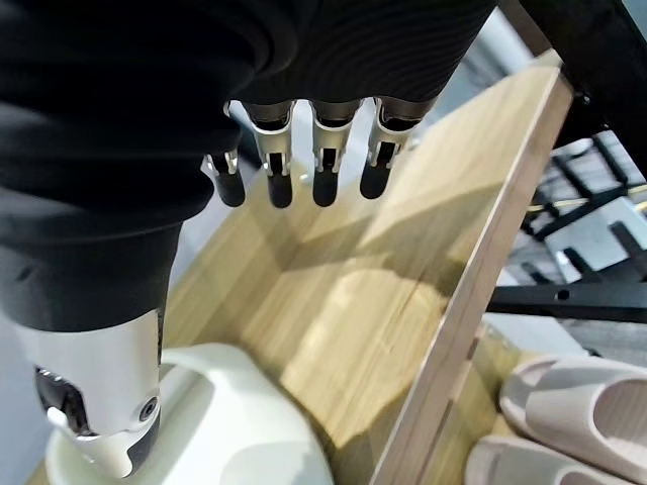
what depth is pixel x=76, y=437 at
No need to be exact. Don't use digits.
Seven centimetres
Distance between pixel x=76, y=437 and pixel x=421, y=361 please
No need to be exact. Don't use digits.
Eleven centimetres
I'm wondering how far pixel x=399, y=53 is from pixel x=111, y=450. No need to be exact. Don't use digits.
Eleven centimetres
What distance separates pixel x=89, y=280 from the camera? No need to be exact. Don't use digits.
Six centimetres
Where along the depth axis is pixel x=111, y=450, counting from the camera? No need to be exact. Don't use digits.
Eight centimetres
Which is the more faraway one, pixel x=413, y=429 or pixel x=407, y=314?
Pixel x=407, y=314
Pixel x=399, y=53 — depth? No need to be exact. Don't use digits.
Seven centimetres
